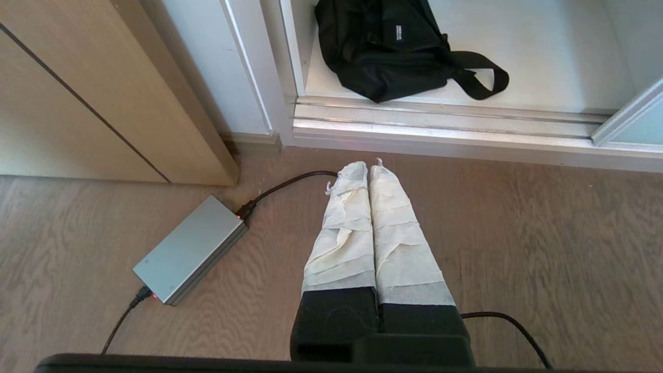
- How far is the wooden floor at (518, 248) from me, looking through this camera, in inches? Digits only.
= 28.4
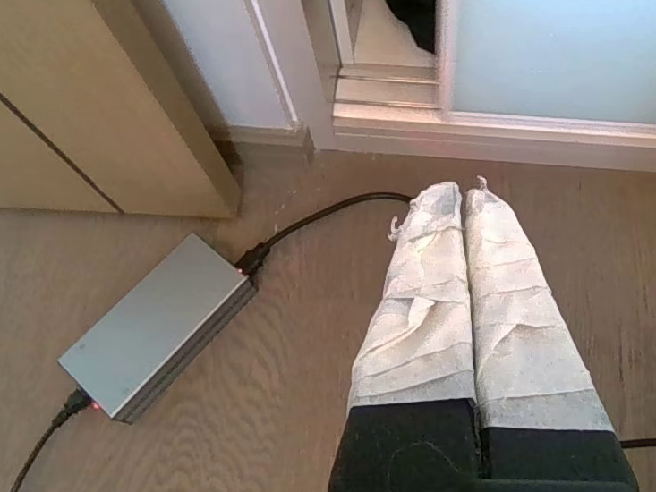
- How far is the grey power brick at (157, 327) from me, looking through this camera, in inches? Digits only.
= 28.4
